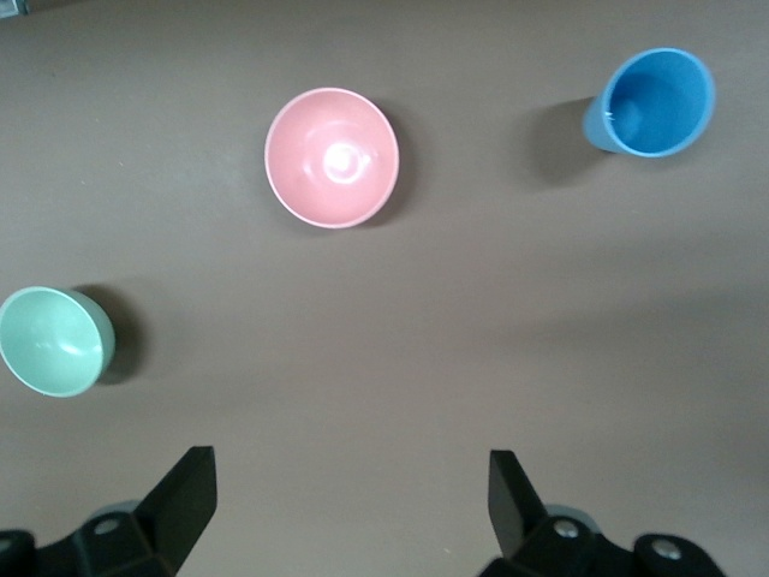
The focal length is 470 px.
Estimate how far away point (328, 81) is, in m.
0.50
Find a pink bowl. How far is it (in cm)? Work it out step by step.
Location: (332, 144)
Edge pixels: (332, 88), (332, 227)
Size in the image = 227 - 88 = 139 px
Actual size: about 13.7 cm
Depth = focal length * actual size / size in the image = 470 * 13.7 / 139 = 46.3 cm
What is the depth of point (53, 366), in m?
0.59
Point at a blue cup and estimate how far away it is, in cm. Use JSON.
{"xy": [655, 105], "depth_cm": 43.5}
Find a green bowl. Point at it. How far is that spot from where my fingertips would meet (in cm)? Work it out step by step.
Where the fingertips would meet: at (356, 459), depth: about 16.4 cm
Green bowl: at (57, 335), depth: about 59.0 cm
Forward = object depth - fingertip depth = 59.0 - 16.4 = 42.6 cm
Right of the fingertips: about -41.3 cm
Down from the fingertips: about -0.1 cm
Straight-line distance = sqrt(forward^2 + right^2 + down^2) = sqrt(42.6^2 + (-41.3)^2 + (-0.1)^2) = 59.3 cm
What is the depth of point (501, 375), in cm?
54.2
